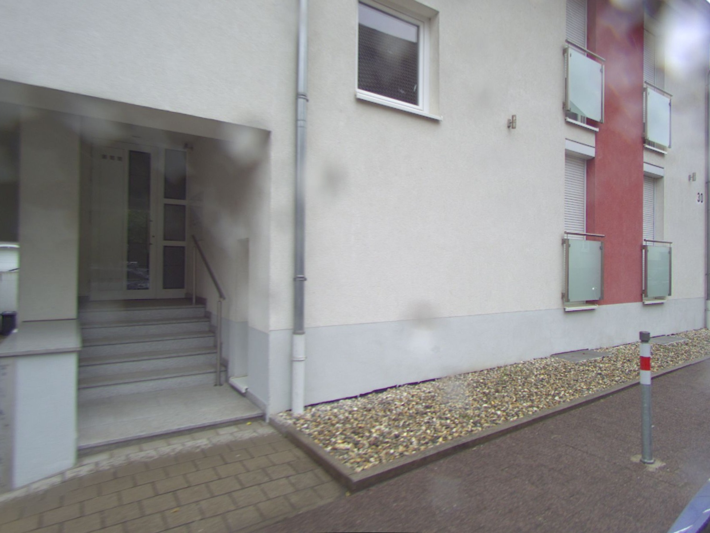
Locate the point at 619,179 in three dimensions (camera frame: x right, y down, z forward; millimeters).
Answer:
(4638, -1469, 7568)

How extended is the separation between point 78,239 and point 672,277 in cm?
1005

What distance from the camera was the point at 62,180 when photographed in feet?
16.2

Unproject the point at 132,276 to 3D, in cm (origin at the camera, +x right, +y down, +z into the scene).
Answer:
(-344, 15, 694)

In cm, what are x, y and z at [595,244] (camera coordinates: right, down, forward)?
(398, -35, 717)

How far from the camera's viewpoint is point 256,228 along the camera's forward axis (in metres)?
4.54

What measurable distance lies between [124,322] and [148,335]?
1.23 feet

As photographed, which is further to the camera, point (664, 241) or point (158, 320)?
point (664, 241)

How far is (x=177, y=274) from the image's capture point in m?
7.29

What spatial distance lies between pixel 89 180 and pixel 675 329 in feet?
35.6

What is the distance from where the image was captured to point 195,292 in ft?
22.6

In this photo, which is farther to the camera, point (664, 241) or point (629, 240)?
point (664, 241)

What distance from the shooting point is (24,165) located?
473 centimetres

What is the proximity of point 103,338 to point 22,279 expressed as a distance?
100 cm

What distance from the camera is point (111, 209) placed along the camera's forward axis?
6770mm

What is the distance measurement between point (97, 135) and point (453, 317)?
577 centimetres

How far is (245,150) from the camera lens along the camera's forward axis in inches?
190

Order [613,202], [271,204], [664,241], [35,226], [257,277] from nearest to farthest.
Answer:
[271,204], [257,277], [35,226], [613,202], [664,241]

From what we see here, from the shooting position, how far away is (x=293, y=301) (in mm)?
4307

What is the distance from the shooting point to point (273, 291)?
420cm

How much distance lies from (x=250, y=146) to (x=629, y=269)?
6.92 metres

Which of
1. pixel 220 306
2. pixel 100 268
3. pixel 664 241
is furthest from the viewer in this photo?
pixel 664 241

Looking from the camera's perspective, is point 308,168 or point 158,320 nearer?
point 308,168
